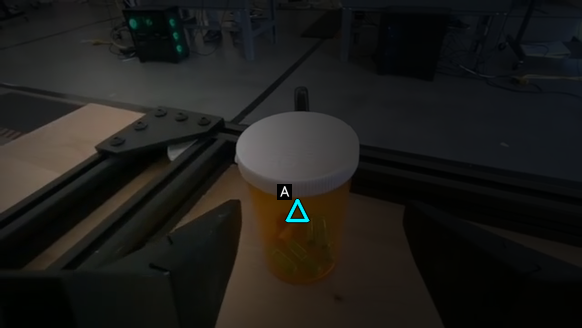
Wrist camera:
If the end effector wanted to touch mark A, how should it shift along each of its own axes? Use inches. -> Left by 0.3 inches, up by 0.3 inches and back by 0.3 inches
